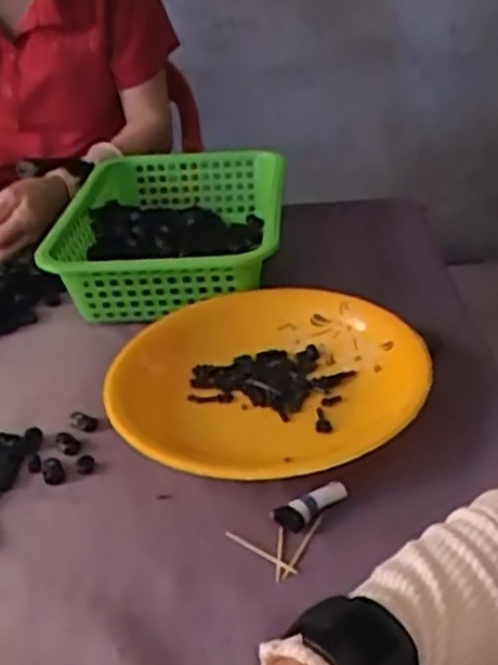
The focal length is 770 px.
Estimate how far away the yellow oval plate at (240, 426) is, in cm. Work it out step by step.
Edge pixels: (104, 383), (433, 383)
Actual size ~ 25.9 cm
Apparent size = 433 - 104 = 329 px
Distance from the camera = focal length * actual size / apparent size = 770 * 25.9 / 329 = 60.6 cm
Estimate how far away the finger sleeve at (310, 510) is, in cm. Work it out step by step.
Edge pixels: (277, 524), (347, 490)
Actual size ~ 5.2 cm
Apparent size = sqrt((347 - 277)**2 + (524 - 490)**2) = 78 px
Distance from the camera = focal length * actual size / apparent size = 770 * 5.2 / 78 = 51.3 cm
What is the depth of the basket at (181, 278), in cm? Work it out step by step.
Edge pixels: (34, 253), (279, 239)
Actual size ~ 26.3 cm
Apparent size = sqrt((279 - 34)**2 + (253 - 239)**2) = 245 px
Distance from the camera = focal length * actual size / apparent size = 770 * 26.3 / 245 = 82.7 cm
